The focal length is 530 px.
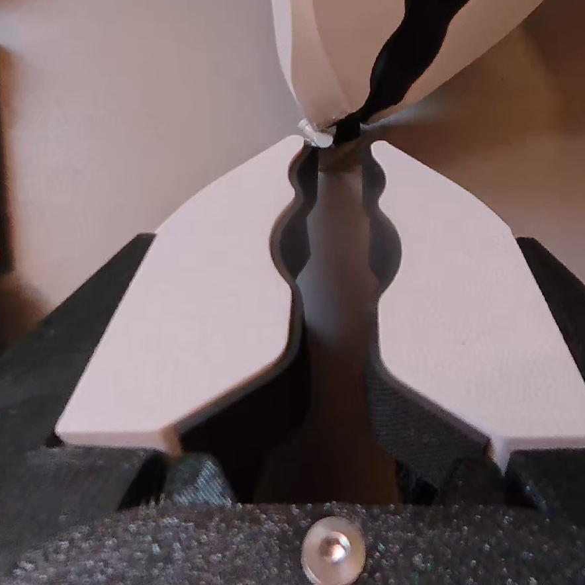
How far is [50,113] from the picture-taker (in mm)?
146

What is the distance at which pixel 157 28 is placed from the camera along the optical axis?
0.491ft

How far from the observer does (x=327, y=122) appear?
12.8cm

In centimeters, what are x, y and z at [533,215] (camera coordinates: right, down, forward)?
(7.2, -2.4, 14.9)

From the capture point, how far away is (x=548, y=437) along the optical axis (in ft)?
0.215

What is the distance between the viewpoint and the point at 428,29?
4.29 inches

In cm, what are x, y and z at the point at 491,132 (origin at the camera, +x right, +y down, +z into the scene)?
(6.1, -5.0, 15.1)

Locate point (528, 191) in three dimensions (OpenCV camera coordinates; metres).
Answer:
(0.071, -0.031, 0.150)

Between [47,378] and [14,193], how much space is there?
88mm

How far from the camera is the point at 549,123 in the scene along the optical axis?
152 mm

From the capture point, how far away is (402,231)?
0.093 m

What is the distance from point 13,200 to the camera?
14.4 centimetres

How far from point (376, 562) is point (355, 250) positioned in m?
0.100

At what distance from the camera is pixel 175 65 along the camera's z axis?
149 millimetres
